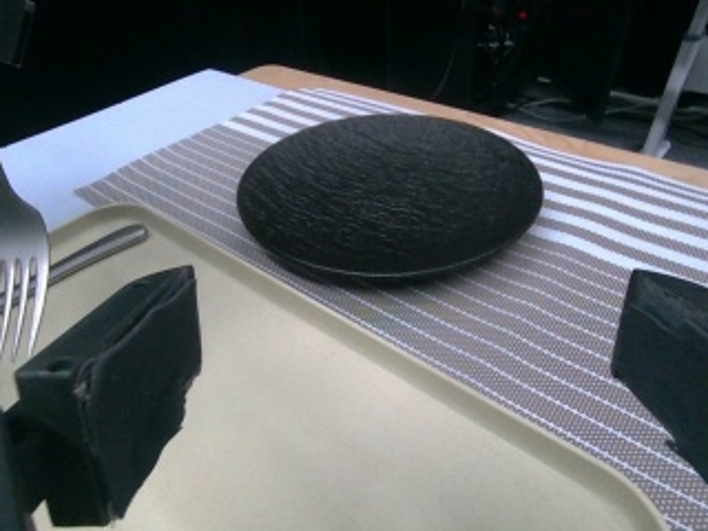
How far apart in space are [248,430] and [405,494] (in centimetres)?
7.5

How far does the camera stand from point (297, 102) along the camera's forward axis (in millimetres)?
507

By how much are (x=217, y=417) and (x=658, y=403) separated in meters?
0.189

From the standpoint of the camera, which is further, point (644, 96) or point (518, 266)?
point (644, 96)

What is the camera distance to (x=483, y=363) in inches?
9.43

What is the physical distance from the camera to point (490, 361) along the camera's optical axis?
240 millimetres

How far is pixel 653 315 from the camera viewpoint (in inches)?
3.06

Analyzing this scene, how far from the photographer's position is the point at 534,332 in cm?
25.2

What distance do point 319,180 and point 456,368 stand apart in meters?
0.186

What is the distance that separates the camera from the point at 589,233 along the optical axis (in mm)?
313

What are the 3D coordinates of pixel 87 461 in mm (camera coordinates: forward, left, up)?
(61, 34, -25)

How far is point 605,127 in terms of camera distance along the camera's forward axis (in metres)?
1.761

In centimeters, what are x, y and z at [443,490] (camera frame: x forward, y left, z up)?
(19.2, -3.6, -9.0)

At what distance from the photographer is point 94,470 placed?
0.201 ft

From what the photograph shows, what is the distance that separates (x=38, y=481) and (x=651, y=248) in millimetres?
332

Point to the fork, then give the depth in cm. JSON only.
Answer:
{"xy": [9, 251], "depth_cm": 18.9}

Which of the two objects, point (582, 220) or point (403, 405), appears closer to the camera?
point (403, 405)

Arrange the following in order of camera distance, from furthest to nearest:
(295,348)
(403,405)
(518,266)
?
(518,266)
(295,348)
(403,405)
